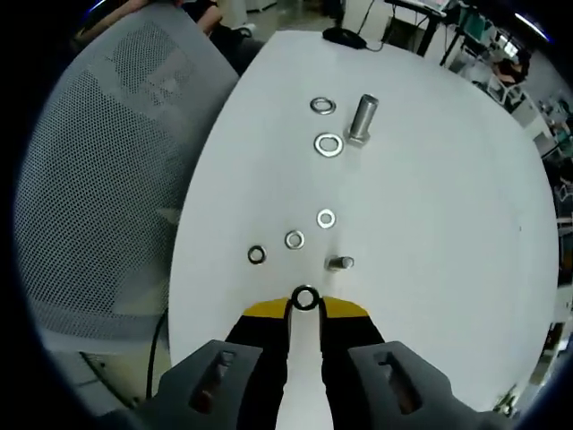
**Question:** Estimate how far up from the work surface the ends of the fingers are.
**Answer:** about 5.2 centimeters

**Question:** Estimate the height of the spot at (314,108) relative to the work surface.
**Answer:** about 0.0 centimeters

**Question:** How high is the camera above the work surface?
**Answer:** about 19.0 centimeters

